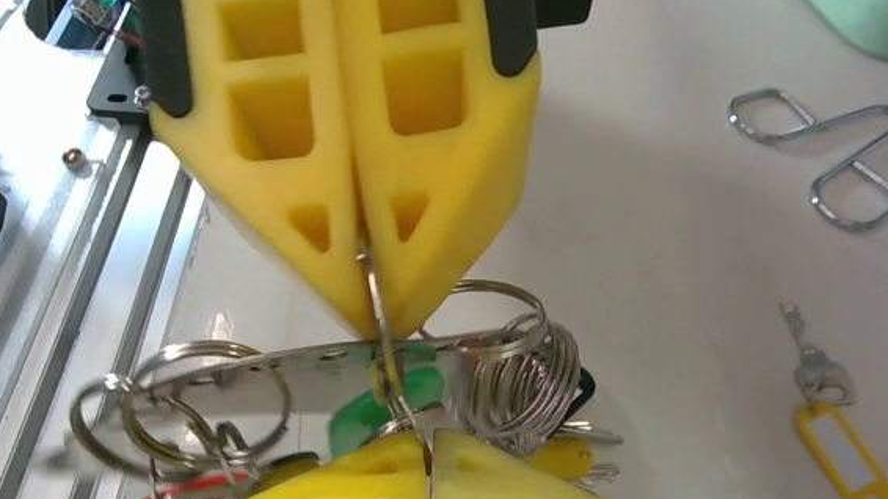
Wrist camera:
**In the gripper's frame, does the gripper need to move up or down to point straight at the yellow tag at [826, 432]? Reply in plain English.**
In the end effector's frame, the vertical direction toward the yellow tag at [826, 432] is down.

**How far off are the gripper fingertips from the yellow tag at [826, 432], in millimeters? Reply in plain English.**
The yellow tag at [826, 432] is located 250 mm from the end effector's fingertips.

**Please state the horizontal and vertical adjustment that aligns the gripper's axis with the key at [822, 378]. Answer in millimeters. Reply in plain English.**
Aligning the claw with the key at [822, 378] in the gripper frame takes 182 mm right and 109 mm down.

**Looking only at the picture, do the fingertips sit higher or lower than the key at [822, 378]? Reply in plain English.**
In the picture, the fingertips appear lower than the key at [822, 378].

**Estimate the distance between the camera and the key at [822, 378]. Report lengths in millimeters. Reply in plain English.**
The distance from the camera to the key at [822, 378] is 280 mm.

